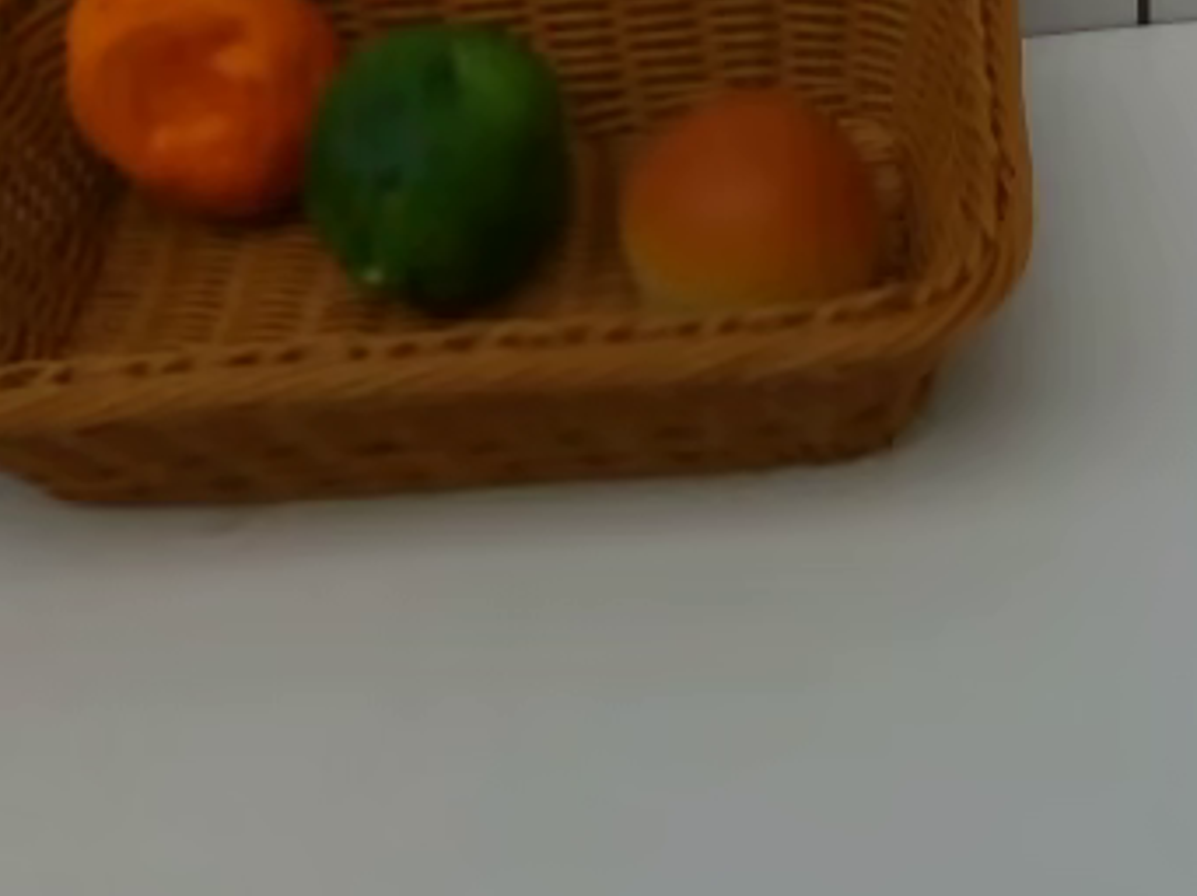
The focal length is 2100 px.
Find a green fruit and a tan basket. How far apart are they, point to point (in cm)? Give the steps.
Green fruit: at (439, 145), depth ~ 53.7 cm
Tan basket: at (19, 309), depth ~ 57.2 cm
Gap in the image plane ~ 12.5 cm
Depth gap = 57.2 - 53.7 = 3.5 cm
Total distance = sqrt(gap in the image plane**2 + depth gap**2) = sqrt(12.5**2 + 3.5**2) = 13.0 cm
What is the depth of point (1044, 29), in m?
0.64
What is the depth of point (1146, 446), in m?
0.53
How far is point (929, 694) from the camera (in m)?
0.48
